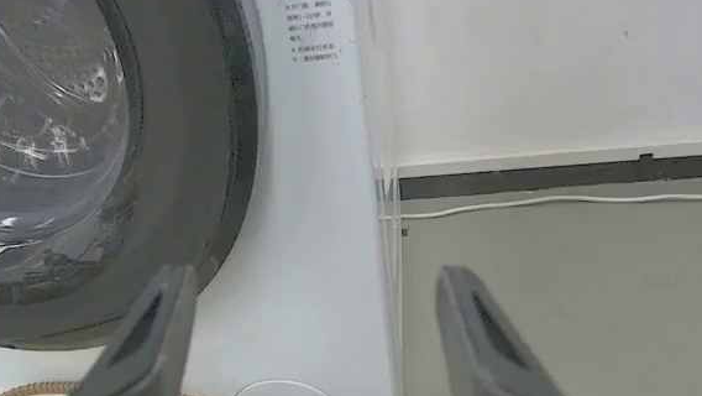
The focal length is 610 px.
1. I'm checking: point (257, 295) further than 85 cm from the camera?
no
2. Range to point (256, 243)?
It's 48.3 cm away.
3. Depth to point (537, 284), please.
Estimated at 86.1 cm.
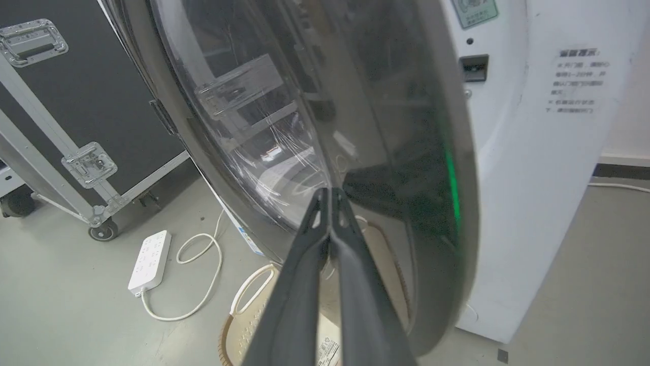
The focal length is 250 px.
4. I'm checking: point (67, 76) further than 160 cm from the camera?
no
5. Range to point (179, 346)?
It's 58.2 cm away.
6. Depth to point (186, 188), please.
Estimated at 123.1 cm.
